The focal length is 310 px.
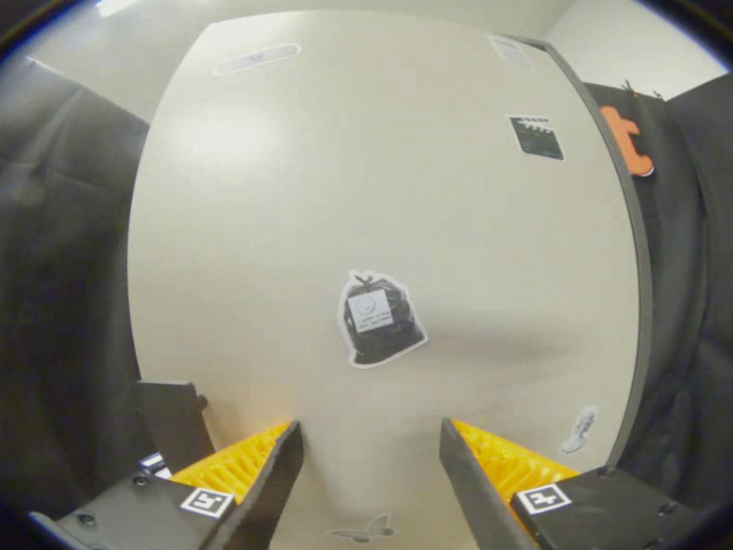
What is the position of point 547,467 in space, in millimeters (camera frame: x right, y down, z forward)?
(63, 76, 74)

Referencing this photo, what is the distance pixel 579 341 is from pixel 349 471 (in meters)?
0.17

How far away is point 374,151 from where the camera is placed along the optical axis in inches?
6.59

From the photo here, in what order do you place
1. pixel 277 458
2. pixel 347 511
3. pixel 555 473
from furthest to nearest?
1. pixel 347 511
2. pixel 277 458
3. pixel 555 473

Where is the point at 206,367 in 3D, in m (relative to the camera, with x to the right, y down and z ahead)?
(-0.091, 0.057, 0.149)

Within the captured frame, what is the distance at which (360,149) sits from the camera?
167 millimetres

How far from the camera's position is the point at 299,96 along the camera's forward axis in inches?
6.86

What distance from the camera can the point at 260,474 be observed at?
0.08 m

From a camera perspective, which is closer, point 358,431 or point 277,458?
point 277,458

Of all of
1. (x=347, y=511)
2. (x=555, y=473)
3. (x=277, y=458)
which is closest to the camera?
(x=555, y=473)

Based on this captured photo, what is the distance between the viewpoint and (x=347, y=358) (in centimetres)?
15.1

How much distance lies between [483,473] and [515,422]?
0.08m

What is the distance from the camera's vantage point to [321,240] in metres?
0.16

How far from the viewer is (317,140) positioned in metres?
0.17

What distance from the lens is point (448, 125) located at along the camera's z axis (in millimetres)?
172

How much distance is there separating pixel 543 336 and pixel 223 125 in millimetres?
254

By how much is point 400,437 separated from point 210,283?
5.59 inches

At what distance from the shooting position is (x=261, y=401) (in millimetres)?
147

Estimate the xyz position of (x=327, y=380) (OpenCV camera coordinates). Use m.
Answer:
(-0.020, 0.062, 0.149)

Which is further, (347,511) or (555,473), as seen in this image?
(347,511)

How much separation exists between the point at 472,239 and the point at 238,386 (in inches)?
6.21

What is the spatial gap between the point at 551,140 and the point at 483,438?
221 mm

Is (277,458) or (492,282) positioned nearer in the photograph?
(277,458)
